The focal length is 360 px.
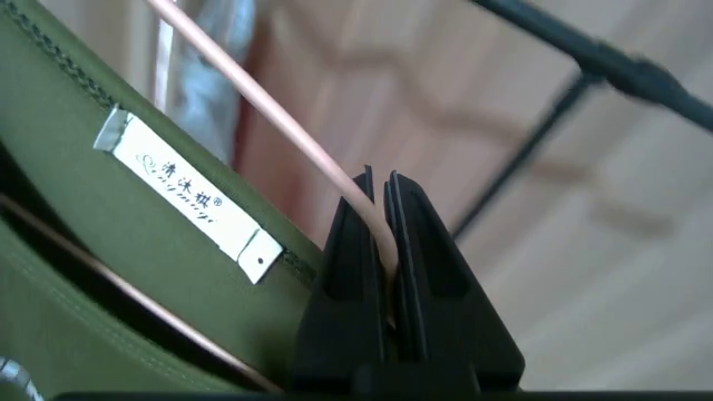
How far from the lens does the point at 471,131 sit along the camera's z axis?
63.6cm

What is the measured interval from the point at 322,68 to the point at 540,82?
352 mm

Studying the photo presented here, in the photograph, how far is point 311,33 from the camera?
0.574 metres

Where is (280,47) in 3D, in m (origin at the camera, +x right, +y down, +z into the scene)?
(-0.125, -0.258, 0.604)

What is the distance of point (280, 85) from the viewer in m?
0.648

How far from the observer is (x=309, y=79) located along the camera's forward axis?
626mm

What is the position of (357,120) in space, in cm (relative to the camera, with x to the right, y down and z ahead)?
(0.4, -15.0, 67.5)

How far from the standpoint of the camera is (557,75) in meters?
0.563

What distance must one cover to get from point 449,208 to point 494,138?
178mm

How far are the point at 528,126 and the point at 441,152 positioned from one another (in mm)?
151

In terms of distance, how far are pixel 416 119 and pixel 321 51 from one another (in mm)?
199

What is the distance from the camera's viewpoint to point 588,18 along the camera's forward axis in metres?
0.509

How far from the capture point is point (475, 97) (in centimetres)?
59.7

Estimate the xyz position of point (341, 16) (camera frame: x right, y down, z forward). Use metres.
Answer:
(-0.020, -0.279, 0.544)

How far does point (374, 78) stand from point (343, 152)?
16.3cm

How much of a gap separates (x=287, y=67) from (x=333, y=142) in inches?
6.49

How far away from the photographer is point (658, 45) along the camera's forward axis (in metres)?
0.521

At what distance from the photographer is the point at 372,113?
66.0cm
